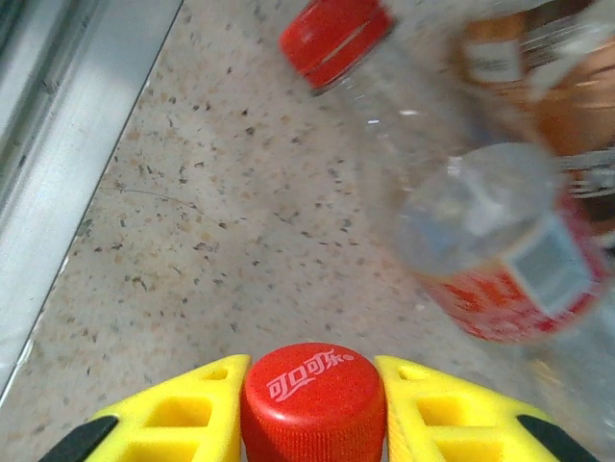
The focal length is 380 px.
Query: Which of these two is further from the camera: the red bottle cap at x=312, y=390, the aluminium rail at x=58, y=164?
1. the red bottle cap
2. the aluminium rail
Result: 2
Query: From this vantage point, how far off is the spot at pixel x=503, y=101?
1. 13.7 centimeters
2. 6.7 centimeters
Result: 1
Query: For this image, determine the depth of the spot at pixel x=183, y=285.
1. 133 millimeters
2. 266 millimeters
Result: 1
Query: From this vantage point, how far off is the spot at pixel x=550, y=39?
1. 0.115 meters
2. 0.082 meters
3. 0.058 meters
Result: 1
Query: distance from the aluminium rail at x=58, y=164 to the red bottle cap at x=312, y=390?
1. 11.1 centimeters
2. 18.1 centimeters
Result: 1
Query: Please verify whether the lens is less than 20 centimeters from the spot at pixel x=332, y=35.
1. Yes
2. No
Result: 1
